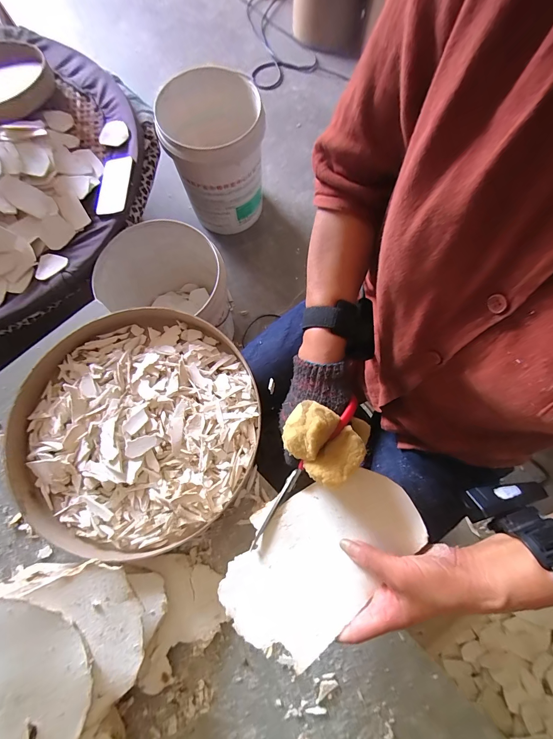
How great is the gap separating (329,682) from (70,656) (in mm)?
270

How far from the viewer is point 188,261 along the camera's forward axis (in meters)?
0.839

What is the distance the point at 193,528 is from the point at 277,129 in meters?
1.274

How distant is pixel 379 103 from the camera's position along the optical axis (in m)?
0.231

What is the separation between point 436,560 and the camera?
0.896 feet

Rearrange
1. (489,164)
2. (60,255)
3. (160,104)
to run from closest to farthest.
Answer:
(489,164)
(60,255)
(160,104)

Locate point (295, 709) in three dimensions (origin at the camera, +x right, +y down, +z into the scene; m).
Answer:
(0.021, 0.370, 0.336)

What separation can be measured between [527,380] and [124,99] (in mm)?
1020

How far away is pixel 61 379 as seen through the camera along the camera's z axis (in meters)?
0.423

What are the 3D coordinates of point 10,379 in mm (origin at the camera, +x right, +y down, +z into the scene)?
(-380, 15, 440)

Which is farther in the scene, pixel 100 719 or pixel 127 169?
pixel 127 169

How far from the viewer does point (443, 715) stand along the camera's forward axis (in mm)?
336

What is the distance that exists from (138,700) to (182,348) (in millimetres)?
402

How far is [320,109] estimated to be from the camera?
1.118 meters

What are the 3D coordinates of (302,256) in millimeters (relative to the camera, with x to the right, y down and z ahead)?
(91, -391, 1074)

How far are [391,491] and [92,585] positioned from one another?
0.322m

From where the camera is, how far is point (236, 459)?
1.240ft

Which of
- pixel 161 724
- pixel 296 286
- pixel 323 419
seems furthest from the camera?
pixel 296 286

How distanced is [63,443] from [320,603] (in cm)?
34.7

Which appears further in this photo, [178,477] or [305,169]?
[305,169]

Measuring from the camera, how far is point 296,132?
111.1cm

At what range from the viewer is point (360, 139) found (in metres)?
0.256
